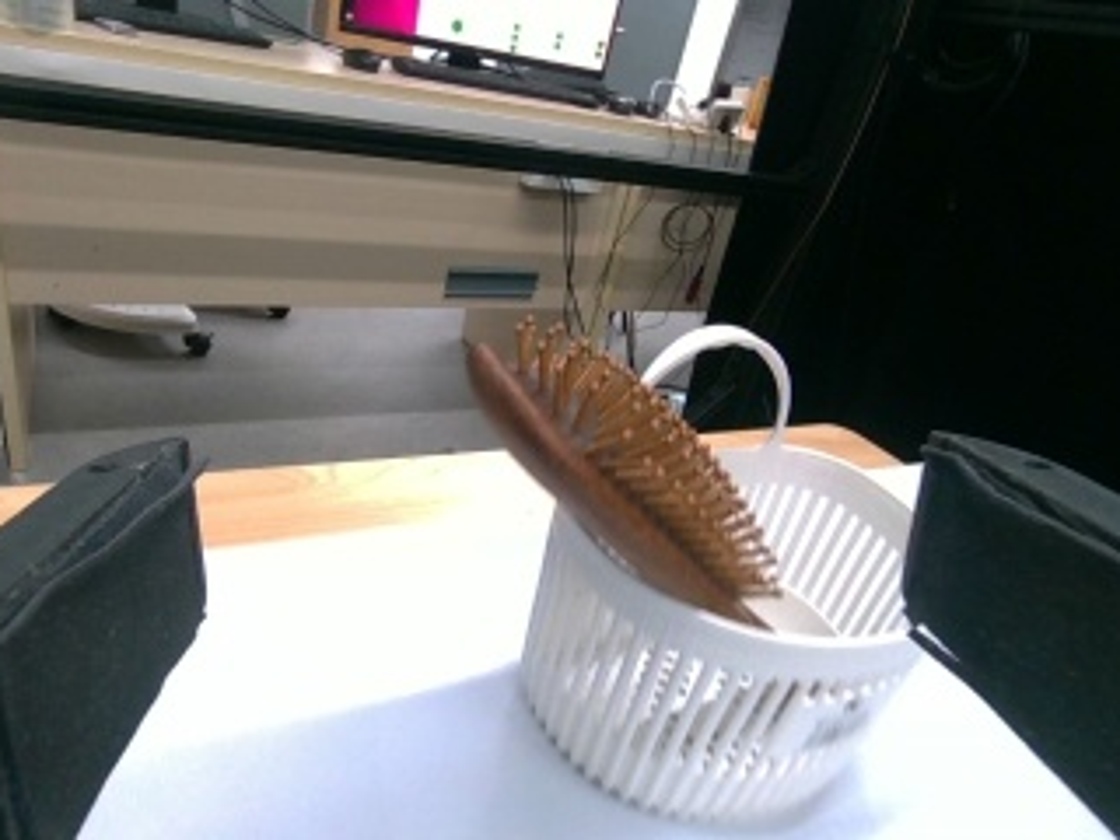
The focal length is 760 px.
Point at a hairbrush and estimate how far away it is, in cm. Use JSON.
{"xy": [589, 428], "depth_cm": 21.3}
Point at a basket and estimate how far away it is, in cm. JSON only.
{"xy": [705, 712], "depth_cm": 25.3}
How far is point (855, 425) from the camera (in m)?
1.588
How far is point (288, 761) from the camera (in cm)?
27.6
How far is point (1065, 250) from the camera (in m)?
1.214
